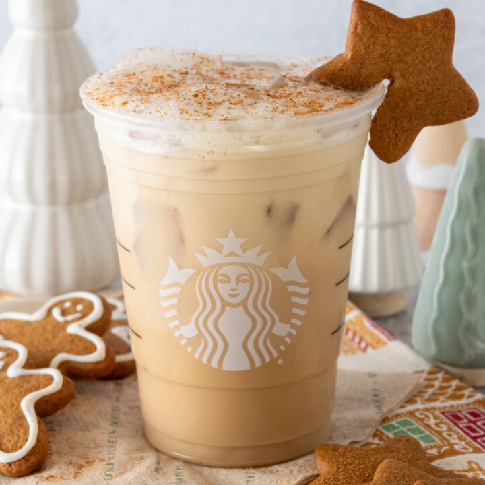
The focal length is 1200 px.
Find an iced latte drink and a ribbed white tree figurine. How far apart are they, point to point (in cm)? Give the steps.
Iced latte drink: at (233, 244), depth ≈ 37.9 cm
Ribbed white tree figurine: at (384, 239), depth ≈ 51.3 cm
Difference in the image plane ≈ 6.3 cm
Depth difference = 51.3 - 37.9 = 13.4 cm
Total distance = sqrt(difference in the image plane^2 + depth difference^2) = sqrt(6.3^2 + 13.4^2) = 14.8 cm
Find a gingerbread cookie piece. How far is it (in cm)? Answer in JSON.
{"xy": [119, 341], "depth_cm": 48.4}
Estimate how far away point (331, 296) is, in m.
0.405
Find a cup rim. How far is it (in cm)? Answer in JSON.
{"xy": [244, 124], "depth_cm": 36.0}
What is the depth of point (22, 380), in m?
0.426
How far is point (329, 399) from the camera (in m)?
0.425
